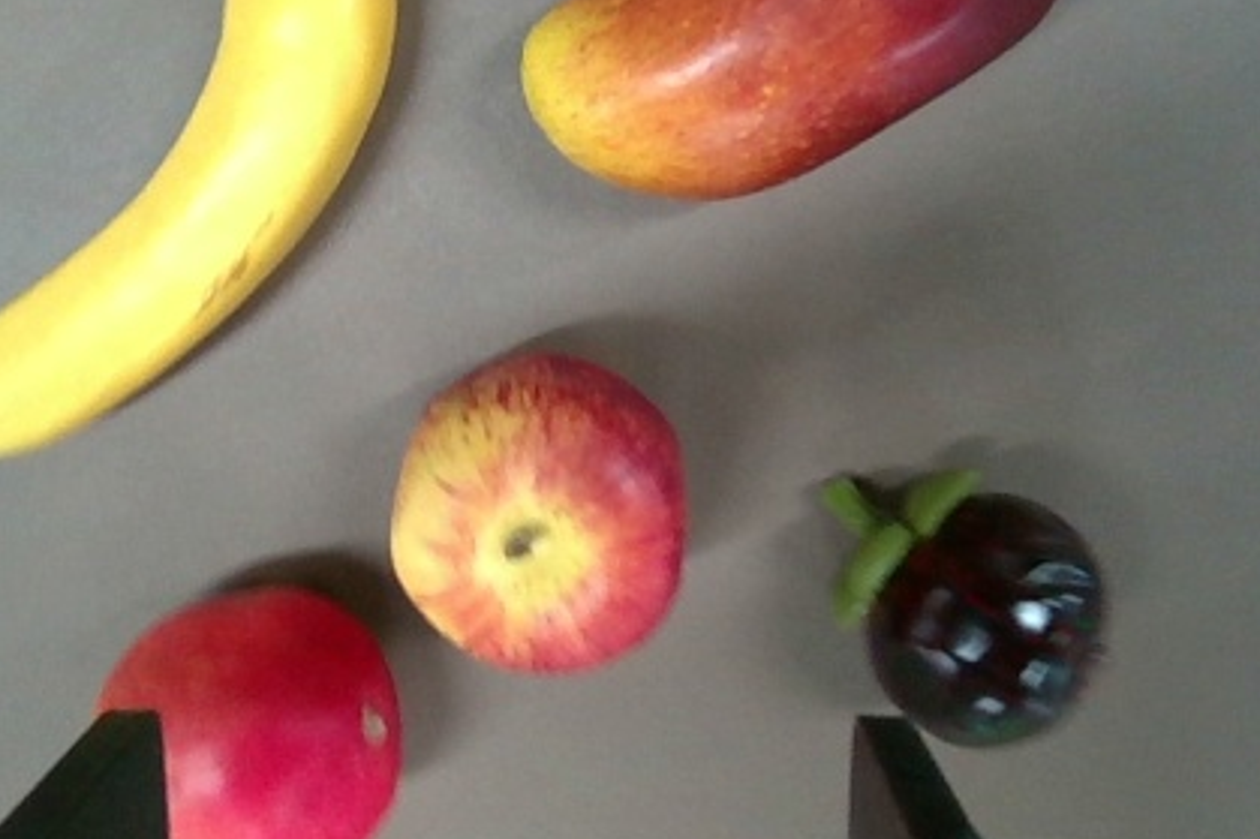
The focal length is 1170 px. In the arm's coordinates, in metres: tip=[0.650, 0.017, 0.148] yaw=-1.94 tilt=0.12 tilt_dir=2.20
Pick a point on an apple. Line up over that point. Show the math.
Apple: at (542, 482)
Going straight down, the gripper lands at: (563, 539)
Gap right in the picture ~ -0.004 m
Gap up in the picture ~ 0.013 m
Picture right, in the arm's axes = (cos(yaw), sin(yaw)) = (cos(-1.94), sin(-1.94)) = (-0.361, -0.933)
Picture up, in the arm's axes = (-sin(yaw), cos(yaw)) = (0.933, -0.361)
Move = gap right * picture right + gap up * picture up = -0.004 * (-0.361, -0.933) + 0.013 * (0.933, -0.361) = (0.014, -0.001) m
Goal = tip + move = (0.650, 0.017) + (0.014, -0.001) = (0.664, 0.016) m
Distance to move = sqrt(0.014**2 + (-0.001)**2) = 0.014 m
Lined up already (within 0.02 m)? 0.014 < 0.02, so yes
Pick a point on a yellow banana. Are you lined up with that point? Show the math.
Yellow banana: at (260, 157)
Going straight down, the gripper lands at: (563, 539)
Gap right in the picture ~ -0.070 m
Gap up in the picture ~ 0.083 m
Picture right, in the arm's axes = (cos(yaw), sin(yaw)) = (cos(-1.94), sin(-1.94)) = (-0.361, -0.933)
Picture up, in the arm's axes = (-sin(yaw), cos(yaw)) = (0.933, -0.361)
Move = gap right * picture right + gap up * picture up = -0.070 * (-0.361, -0.933) + 0.083 * (0.933, -0.361) = (0.103, 0.035) m
Goal = tip + move = (0.650, 0.017) + (0.103, 0.035) = (0.753, 0.052) m
Distance to move = sqrt(0.103**2 + 0.035**2) = 0.109 m
Lined up (within 0.02 m)? 0.109 >= 0.02, so no
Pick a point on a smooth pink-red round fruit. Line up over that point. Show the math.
Smooth pink-red round fruit: at (266, 684)
Going straight down, the gripper lands at: (563, 539)
Gap right in the picture ~ -0.073 m
Gap up in the picture ~ -0.040 m
Picture right, in the arm's axes = (cos(yaw), sin(yaw)) = (cos(-1.94), sin(-1.94)) = (-0.361, -0.933)
Picture up, in the arm's axes = (-sin(yaw), cos(yaw)) = (0.933, -0.361)
Move = gap right * picture right + gap up * picture up = -0.073 * (-0.361, -0.933) + (-0.040) * (0.933, -0.361) = (-0.011, 0.083) m
Goal = tip + move = (0.650, 0.017) + (-0.011, 0.083) = (0.639, 0.100) m
Distance to move = sqrt((-0.011)**2 + 0.083**2) = 0.084 m
Lined up already (within 0.02 m)? 0.084 >= 0.02, so no
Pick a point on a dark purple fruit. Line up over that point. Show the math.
Dark purple fruit: at (981, 593)
Going straight down, the gripper lands at: (563, 539)
Gap right in the picture ~ 0.095 m
Gap up in the picture ~ -0.018 m
Picture right, in the arm's axes = (cos(yaw), sin(yaw)) = (cos(-1.94), sin(-1.94)) = (-0.361, -0.933)
Picture up, in the arm's axes = (-sin(yaw), cos(yaw)) = (0.933, -0.361)
Move = gap right * picture right + gap up * picture up = 0.095 * (-0.361, -0.933) + (-0.018) * (0.933, -0.361) = (-0.051, -0.082) m
Goal = tip + move = (0.650, 0.017) + (-0.051, -0.082) = (0.599, -0.065) m
Distance to move = sqrt((-0.051)**2 + (-0.082)**2) = 0.097 m
Lined up already (within 0.02 m)? 0.097 >= 0.02, so no
